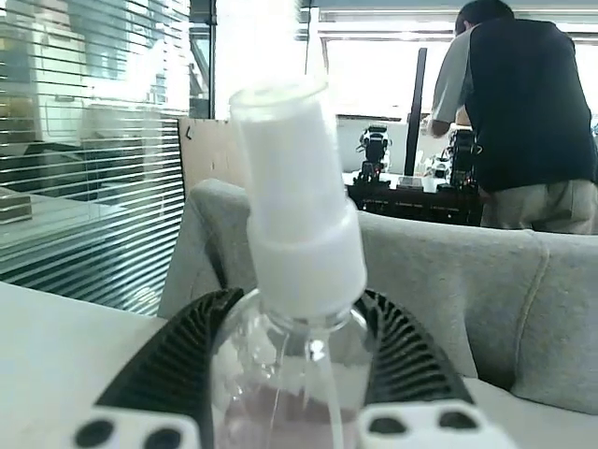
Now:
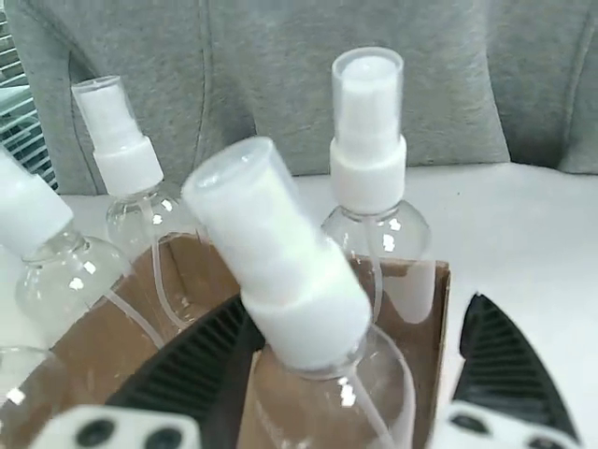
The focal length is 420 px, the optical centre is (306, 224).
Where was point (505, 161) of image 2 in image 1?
[473, 377]
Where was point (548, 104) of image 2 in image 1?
[505, 348]
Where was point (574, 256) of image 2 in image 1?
out of view
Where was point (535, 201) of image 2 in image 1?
[493, 412]
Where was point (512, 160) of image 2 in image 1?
[479, 377]
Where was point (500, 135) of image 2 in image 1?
[473, 359]
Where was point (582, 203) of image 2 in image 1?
[523, 422]
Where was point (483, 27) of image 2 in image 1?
[465, 296]
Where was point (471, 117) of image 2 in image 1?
[455, 343]
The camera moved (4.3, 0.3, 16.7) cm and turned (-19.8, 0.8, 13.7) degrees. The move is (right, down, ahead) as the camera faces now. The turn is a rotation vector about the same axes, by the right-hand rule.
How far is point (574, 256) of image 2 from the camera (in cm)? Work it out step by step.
In image 1: out of view, so can't triangulate
Depth by eye: about 25.6 cm
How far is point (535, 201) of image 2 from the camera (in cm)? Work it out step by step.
In image 1: (493, 412)
Lens distortion: small
Corrected for the turn = (493, 412) rotated by (19.8, -0.8, -13.7) degrees = (493, 212)
Parallax in x = 493 - 535 = -42 px
Pixels from centre = 493 - 306 = 187 px
Depth = (focal length * move right - pixels from centre * move ahead) / parallax = (420 * 4.3 - 187 * 16.7) / (-42) = (1806 - 3122.9) / (-42) = -1316.9 / (-42) = 31.4 cm
